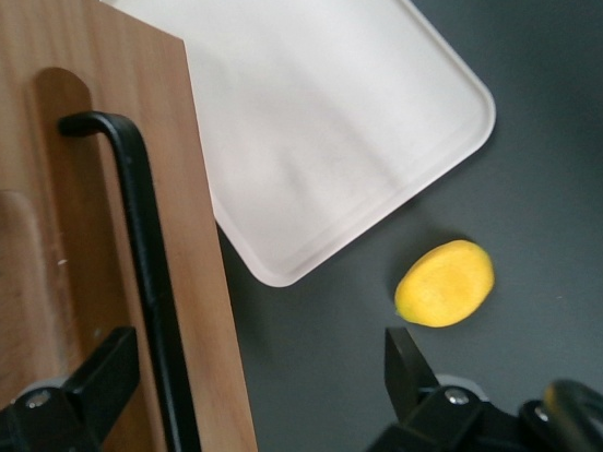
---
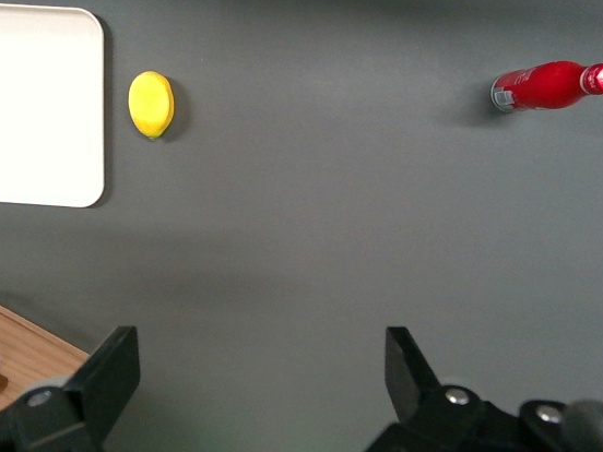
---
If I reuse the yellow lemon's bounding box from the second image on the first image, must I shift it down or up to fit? Down.
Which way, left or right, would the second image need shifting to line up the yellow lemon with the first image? Right.
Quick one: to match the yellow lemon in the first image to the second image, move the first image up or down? Up.
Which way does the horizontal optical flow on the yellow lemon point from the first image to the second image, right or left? Left.
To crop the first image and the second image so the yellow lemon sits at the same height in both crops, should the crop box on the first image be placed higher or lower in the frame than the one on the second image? Lower.
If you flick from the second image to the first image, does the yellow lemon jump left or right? Right.
